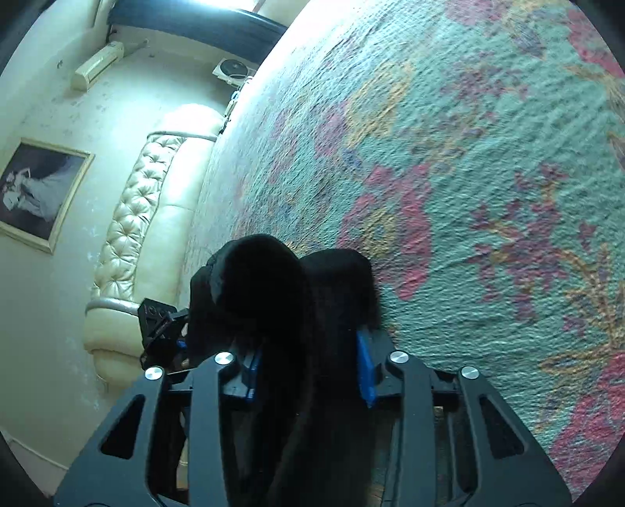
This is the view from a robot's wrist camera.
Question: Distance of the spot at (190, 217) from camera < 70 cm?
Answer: no

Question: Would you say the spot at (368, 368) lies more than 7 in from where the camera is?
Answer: no

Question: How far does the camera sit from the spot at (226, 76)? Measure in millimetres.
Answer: 1896 mm

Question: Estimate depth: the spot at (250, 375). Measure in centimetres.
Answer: 7.5 cm

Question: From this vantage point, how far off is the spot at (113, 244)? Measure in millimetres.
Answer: 1003 mm

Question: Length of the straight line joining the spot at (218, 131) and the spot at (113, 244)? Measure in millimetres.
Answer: 1074 mm

